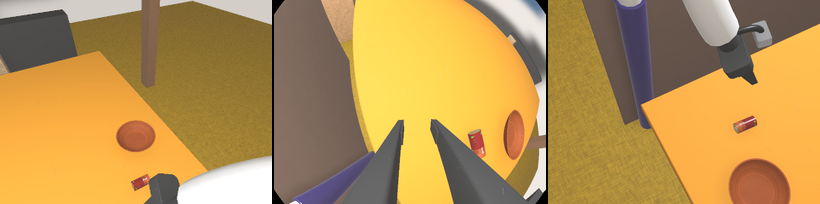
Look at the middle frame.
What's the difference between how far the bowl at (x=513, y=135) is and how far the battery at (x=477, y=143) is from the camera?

0.034 m

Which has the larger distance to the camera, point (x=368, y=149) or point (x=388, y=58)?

point (x=368, y=149)

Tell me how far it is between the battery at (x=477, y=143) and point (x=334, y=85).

0.913 m

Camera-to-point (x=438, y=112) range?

0.164 m

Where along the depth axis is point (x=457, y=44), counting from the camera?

0.227 m

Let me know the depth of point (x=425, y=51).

0.201 m

